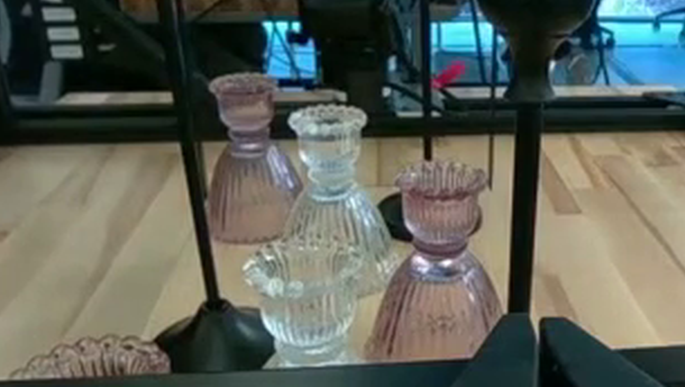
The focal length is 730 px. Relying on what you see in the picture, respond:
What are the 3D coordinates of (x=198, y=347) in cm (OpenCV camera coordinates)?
(-6.1, 6.8, 33.4)

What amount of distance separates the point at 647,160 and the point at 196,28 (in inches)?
59.62

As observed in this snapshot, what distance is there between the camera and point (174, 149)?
76.4 cm

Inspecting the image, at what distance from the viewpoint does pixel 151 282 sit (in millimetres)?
519

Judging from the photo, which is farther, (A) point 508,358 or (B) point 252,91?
(B) point 252,91

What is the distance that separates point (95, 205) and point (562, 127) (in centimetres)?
46.4

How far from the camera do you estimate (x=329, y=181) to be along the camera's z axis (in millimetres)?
393

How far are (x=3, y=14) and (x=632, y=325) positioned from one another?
67.0cm

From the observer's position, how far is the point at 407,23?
80.1 centimetres

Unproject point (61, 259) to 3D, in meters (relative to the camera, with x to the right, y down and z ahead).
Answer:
(-0.193, 0.048, 0.555)

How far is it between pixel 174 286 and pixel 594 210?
0.324 metres

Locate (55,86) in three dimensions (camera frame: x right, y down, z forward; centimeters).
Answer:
(-32.7, -12.2, 93.6)

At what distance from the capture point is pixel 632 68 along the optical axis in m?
4.459

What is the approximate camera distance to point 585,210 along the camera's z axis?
0.580 metres

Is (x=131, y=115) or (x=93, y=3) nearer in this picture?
(x=93, y=3)

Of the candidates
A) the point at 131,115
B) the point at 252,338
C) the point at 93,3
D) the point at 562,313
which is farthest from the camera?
the point at 131,115

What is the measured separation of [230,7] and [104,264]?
1.356 metres

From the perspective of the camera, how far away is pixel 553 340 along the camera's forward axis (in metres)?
0.094

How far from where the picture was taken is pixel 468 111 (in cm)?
80.1

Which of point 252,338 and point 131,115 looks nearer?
point 252,338

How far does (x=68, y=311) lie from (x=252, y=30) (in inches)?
63.12

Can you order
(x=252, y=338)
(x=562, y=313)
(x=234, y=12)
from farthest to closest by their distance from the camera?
(x=234, y=12)
(x=562, y=313)
(x=252, y=338)

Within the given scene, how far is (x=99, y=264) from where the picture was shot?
1.797 ft
